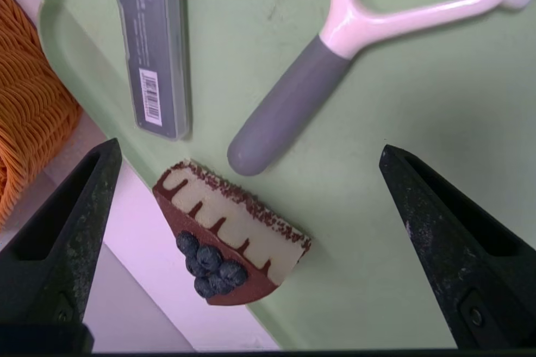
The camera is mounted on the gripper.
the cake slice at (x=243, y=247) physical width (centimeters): 5.9
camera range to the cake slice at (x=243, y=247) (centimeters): 19.6
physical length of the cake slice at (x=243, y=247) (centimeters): 9.0
